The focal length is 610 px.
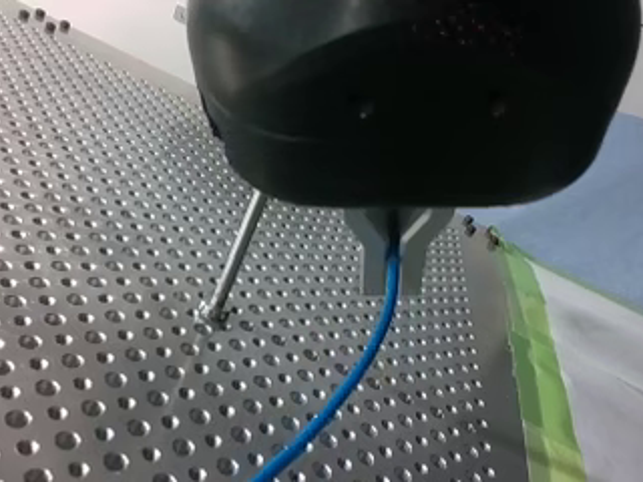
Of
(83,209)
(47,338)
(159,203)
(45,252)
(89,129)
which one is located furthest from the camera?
(89,129)

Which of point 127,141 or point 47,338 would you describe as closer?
point 47,338

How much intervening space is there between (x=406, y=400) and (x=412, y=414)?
0.015m

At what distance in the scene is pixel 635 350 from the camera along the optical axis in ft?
1.906

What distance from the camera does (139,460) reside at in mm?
238

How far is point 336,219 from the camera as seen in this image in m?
0.539

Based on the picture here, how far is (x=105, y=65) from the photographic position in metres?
0.634

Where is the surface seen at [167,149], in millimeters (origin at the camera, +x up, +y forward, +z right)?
(76, 515, -127)

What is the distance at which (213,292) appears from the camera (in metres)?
0.362

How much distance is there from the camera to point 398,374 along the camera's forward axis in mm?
365

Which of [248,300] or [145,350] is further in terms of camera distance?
[248,300]

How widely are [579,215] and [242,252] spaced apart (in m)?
0.727

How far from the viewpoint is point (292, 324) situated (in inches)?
14.43

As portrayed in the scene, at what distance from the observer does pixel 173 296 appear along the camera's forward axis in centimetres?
34.2

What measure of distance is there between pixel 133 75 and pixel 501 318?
17.31 inches

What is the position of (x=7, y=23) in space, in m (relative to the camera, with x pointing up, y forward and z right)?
(0.214, 0.620, -0.309)

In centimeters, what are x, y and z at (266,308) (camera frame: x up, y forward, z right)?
(-4.1, 36.8, -3.3)

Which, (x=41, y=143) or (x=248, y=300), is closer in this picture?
(x=248, y=300)

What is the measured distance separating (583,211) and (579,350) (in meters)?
0.456

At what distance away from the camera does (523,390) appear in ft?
1.354

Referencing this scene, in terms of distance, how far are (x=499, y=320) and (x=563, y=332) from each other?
82mm

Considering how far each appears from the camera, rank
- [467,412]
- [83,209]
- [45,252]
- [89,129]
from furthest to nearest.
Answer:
[89,129] → [83,209] → [467,412] → [45,252]

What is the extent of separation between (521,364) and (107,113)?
0.393 m
